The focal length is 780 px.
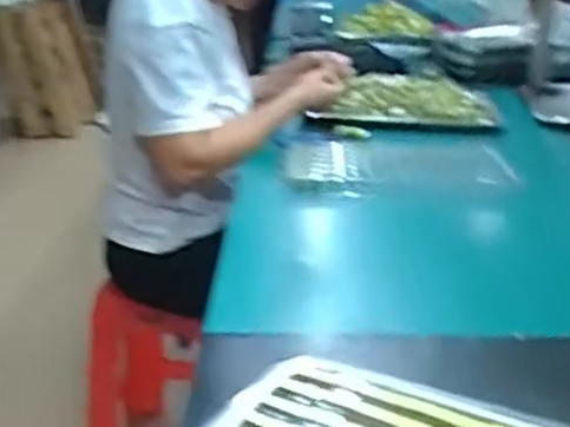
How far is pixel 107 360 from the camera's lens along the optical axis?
1.67 metres

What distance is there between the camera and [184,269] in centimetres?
128.9

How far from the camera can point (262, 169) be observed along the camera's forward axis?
1240 millimetres

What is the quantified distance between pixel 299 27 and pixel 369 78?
2.259 feet

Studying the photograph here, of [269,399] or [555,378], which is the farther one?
[555,378]

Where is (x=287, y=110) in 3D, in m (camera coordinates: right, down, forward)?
(0.004, -0.173, 1.302)

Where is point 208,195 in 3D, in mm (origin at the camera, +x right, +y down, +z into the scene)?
(-127, -30, 1290)

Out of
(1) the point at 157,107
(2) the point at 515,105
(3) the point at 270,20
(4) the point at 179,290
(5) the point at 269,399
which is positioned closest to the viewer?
(5) the point at 269,399

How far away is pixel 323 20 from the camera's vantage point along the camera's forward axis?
2043 millimetres

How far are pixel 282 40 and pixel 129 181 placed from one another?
0.85 meters

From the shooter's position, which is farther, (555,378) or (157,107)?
(157,107)

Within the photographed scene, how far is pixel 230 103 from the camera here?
4.266 ft

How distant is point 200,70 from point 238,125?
108 mm

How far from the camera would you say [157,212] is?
4.171 ft

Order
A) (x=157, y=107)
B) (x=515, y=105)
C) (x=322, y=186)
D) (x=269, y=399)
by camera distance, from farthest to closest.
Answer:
(x=515, y=105) → (x=157, y=107) → (x=322, y=186) → (x=269, y=399)

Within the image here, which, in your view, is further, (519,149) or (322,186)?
(519,149)

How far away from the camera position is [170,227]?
4.193 ft

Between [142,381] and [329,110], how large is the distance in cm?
74.5

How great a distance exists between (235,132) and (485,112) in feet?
1.61

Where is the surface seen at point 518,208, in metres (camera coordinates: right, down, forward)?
(0.351, -0.008, 1.168)

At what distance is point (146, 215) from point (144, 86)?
22.5 cm

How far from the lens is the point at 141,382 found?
1.68 m

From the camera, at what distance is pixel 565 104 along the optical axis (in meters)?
1.56
